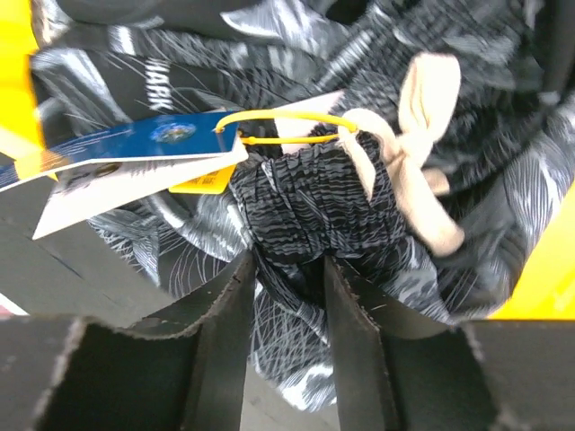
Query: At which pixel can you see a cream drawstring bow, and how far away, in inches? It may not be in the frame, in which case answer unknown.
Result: <418, 135>, 4.6 inches
